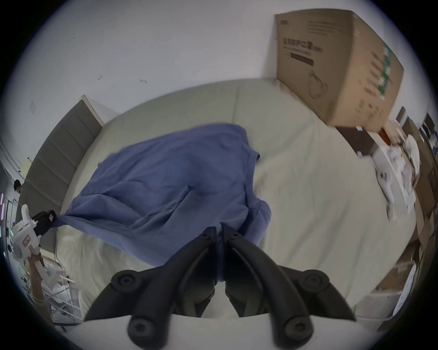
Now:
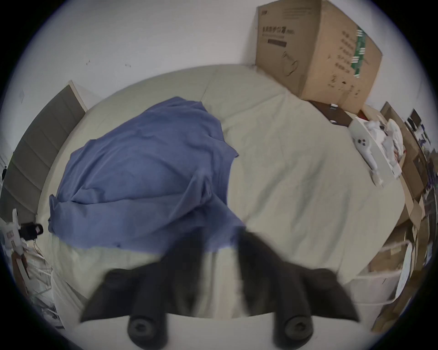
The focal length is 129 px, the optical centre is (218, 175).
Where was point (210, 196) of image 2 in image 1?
hidden
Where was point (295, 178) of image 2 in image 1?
[321, 231]
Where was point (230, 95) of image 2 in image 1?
[261, 129]
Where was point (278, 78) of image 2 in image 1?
[304, 98]
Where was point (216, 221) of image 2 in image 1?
hidden
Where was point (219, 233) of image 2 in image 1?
hidden
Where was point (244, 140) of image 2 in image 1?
[280, 192]
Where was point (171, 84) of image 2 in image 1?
[194, 107]
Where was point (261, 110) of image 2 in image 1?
[293, 150]
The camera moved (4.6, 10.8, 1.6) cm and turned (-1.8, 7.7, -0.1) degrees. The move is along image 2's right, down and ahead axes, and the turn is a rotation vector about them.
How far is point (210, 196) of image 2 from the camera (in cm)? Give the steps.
Same point in image 1: hidden, so can't triangulate
Depth by eye ≈ 19.9 cm
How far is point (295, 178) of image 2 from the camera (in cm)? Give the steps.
Same point in image 1: (321, 231)
Lens distortion: too large to triangulate
Depth by eye ≈ 22.3 cm
